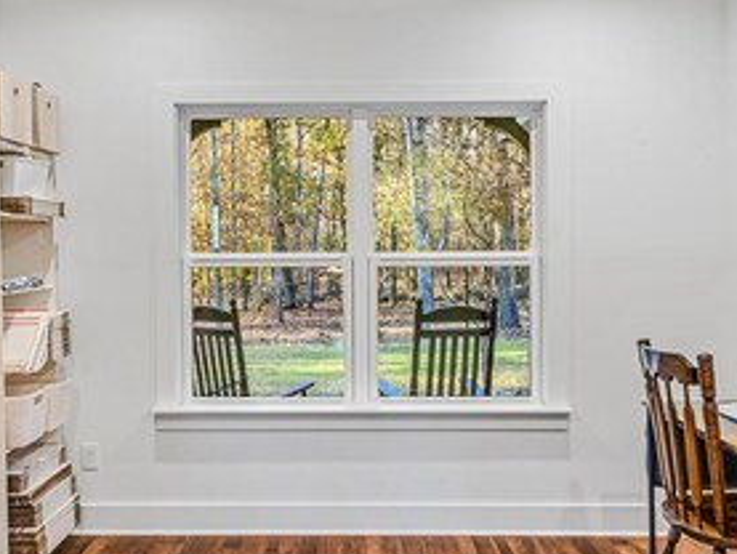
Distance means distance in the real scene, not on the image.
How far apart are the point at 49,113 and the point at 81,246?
657mm

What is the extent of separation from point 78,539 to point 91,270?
1295 mm

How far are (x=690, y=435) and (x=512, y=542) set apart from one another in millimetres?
1464

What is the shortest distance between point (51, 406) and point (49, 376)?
0.55ft

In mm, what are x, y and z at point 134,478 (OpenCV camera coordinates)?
(-1151, 982, 4235)

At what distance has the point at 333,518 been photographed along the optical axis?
4256mm

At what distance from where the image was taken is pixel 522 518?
4.28 metres

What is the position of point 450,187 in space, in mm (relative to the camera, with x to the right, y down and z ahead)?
(408, -450, 4415)

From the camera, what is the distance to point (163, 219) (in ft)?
13.8

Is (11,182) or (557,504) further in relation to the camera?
(557,504)

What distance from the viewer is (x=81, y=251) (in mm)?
4216

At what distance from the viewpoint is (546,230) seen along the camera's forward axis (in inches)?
170

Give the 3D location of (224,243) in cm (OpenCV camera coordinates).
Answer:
(-73, -17, 440)

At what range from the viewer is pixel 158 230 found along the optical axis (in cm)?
422

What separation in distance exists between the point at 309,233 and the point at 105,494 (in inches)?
64.1

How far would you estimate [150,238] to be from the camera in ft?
13.8

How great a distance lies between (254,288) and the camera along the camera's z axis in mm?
4402

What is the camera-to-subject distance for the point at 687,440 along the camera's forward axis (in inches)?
118

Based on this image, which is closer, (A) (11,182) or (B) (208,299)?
(A) (11,182)

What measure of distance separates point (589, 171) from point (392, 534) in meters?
2.00
